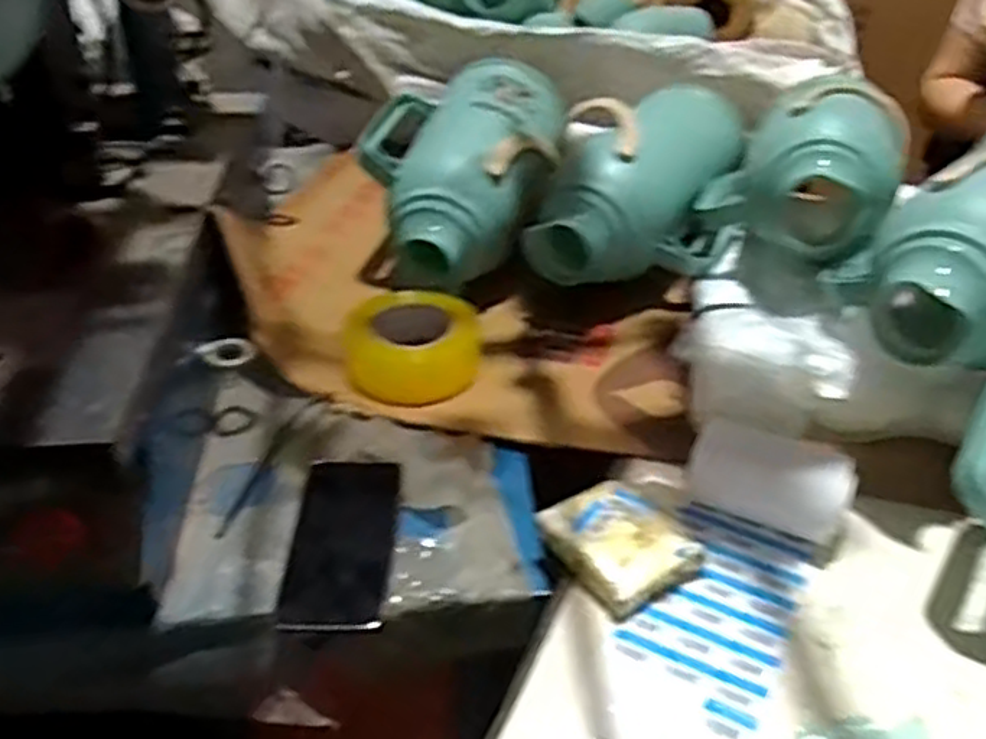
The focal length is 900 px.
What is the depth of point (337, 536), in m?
0.670
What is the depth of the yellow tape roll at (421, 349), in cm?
83.6
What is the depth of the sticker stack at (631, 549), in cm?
66.0
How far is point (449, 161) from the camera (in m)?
0.926
